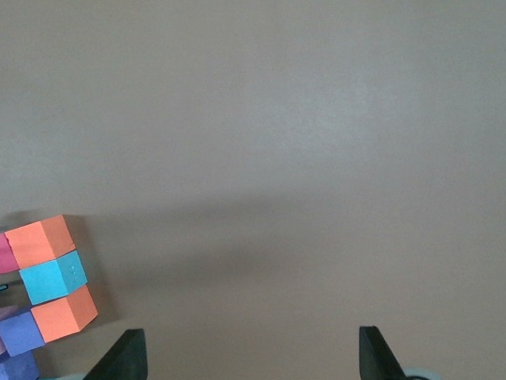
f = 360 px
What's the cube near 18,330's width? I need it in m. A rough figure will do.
0.06
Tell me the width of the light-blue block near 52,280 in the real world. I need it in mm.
56
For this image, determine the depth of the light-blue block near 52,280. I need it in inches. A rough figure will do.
22
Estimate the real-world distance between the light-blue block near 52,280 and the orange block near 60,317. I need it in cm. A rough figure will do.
6
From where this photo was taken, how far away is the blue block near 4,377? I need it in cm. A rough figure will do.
57
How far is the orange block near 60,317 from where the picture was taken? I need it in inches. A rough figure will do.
22
